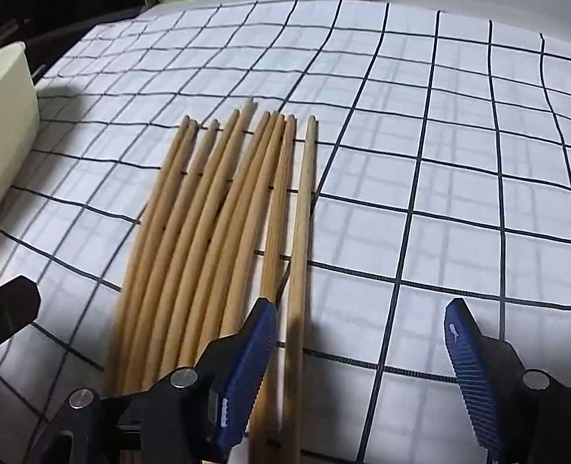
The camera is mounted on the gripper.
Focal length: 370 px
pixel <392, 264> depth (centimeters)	15.3
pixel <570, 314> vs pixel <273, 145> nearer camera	pixel <570, 314>
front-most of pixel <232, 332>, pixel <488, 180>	pixel <232, 332>
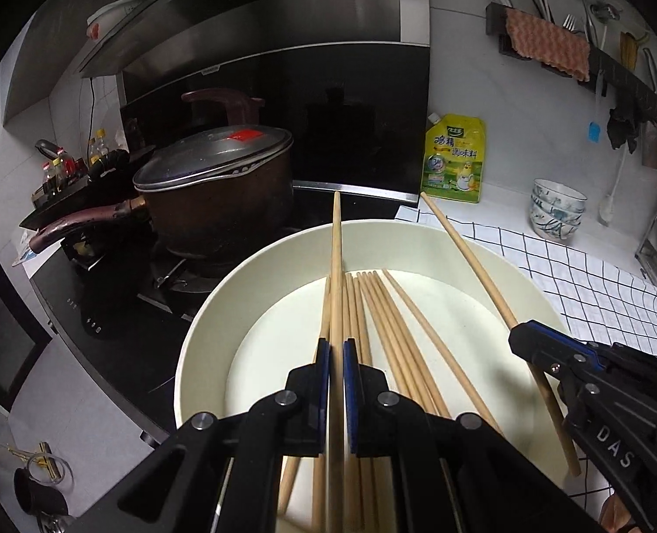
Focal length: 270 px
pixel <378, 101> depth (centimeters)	39.3
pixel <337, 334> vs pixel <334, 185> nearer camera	pixel <337, 334>
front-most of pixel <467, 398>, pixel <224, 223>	pixel <467, 398>
